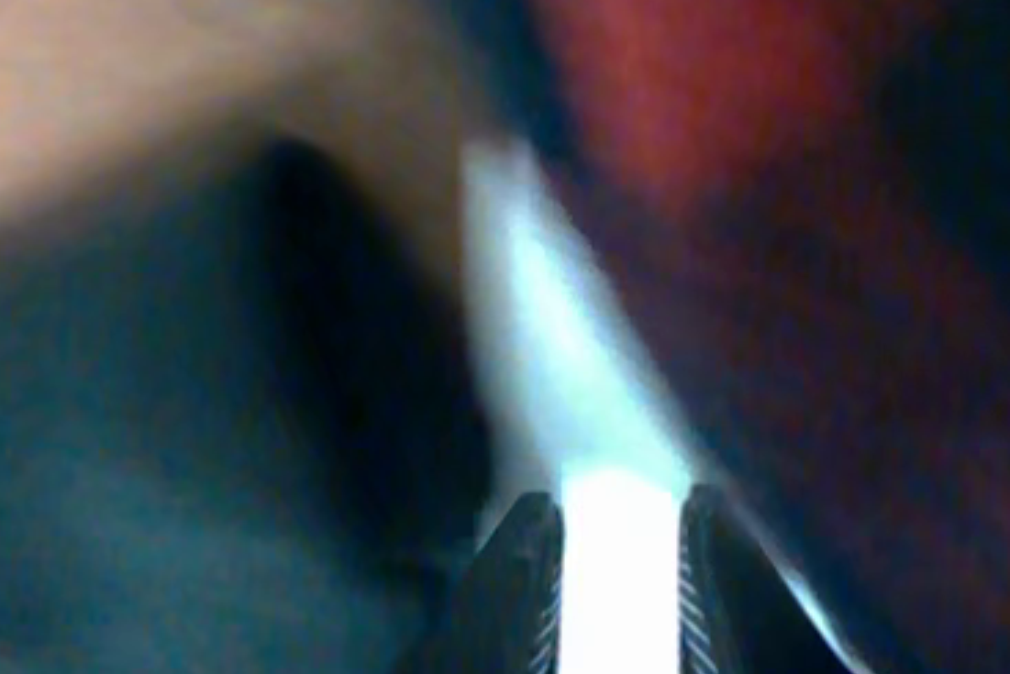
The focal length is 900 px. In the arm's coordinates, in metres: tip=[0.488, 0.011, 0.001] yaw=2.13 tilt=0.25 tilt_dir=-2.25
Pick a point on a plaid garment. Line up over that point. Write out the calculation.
Plaid garment: pixel (992, 37)
Spot straight below the gripper: (627, 505)
Offset right in the image ~ 0.038 m
Offset up in the image ~ 0.055 m
Image right, in the arm's axes = (cos(yaw), sin(yaw)) = (cos(2.13), sin(2.13)) = (-0.531, 0.848)
Image up, in the arm's axes = (-sin(yaw), cos(yaw)) = (-0.848, -0.531)
Move = offset right * image right + offset up * image up = 0.038 * (-0.531, 0.848) + 0.055 * (-0.848, -0.531) = (-0.067, 0.003) m
New position = tip + move = (0.488, 0.011) + (-0.067, 0.003) = (0.421, 0.014) m
Length of the move = sqrt((-0.067)**2 + 0.003**2) = 0.067 m
Lined up to begin with (within 0.02 m)? 0.067 >= 0.02, so no
